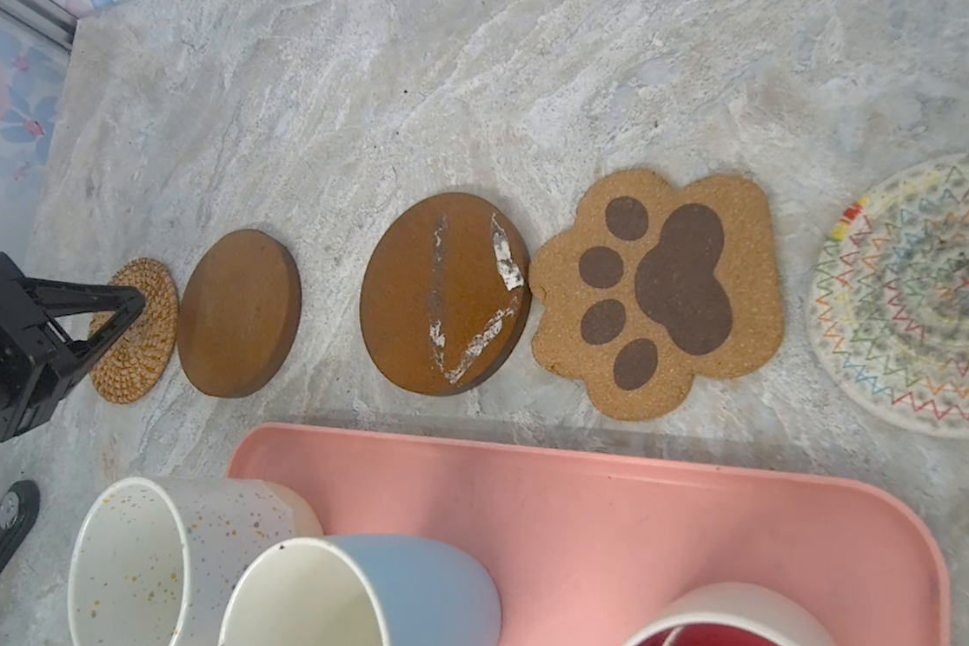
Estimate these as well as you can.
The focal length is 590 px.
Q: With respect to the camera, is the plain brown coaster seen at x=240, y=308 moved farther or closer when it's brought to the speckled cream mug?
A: closer
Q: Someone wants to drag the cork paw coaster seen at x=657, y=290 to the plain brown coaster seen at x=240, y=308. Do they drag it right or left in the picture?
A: left
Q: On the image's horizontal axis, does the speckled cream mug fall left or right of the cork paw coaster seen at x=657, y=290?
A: left
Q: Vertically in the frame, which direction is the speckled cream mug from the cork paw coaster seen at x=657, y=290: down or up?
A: down
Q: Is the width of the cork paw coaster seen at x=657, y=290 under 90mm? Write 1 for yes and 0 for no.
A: 0
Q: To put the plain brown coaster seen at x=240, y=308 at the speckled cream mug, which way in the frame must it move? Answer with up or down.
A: down
